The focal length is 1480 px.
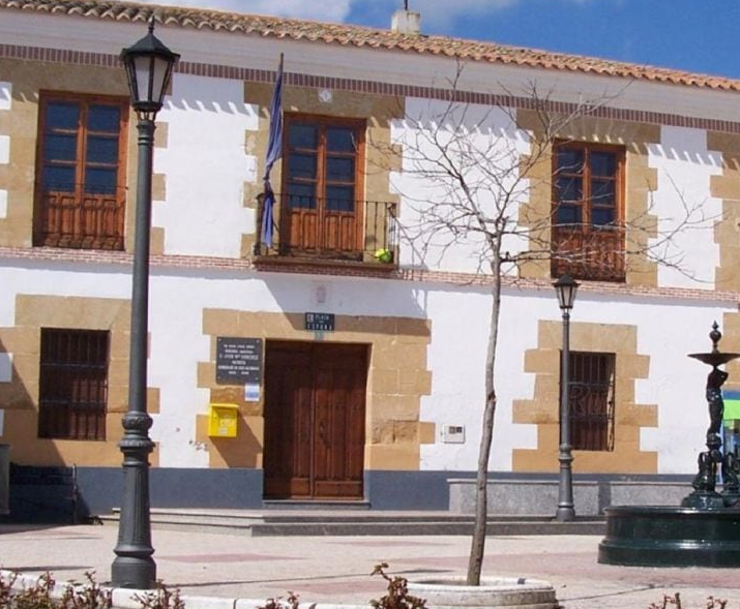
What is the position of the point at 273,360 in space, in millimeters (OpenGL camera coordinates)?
(-1338, -777, -20612)

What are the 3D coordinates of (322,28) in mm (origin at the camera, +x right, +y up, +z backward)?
(-714, 4144, -22289)

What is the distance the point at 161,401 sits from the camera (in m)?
19.8

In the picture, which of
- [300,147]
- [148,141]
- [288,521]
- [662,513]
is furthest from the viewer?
[300,147]

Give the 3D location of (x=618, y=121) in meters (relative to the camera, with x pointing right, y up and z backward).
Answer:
(3.69, 2.72, -22.01)

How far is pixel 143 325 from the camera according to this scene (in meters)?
9.78

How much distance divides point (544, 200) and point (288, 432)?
16.5 feet

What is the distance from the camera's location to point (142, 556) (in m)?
9.45

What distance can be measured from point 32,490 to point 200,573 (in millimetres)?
8483

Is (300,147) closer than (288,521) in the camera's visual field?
No

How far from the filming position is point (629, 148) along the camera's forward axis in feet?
72.4

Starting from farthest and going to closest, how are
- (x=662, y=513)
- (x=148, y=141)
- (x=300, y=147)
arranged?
(x=300, y=147) → (x=662, y=513) → (x=148, y=141)

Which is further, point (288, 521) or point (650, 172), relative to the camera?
point (650, 172)

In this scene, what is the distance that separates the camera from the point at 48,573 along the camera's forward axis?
390 inches

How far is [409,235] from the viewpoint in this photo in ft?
68.7

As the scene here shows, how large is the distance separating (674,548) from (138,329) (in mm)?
5286

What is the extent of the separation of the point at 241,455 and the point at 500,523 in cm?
363

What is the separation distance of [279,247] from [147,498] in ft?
35.9

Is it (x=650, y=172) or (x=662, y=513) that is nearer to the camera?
(x=662, y=513)

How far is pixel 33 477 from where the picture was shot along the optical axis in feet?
63.3

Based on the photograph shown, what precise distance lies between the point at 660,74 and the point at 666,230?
2.32 meters

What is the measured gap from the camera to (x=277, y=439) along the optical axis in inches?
810

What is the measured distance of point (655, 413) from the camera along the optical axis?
21937mm
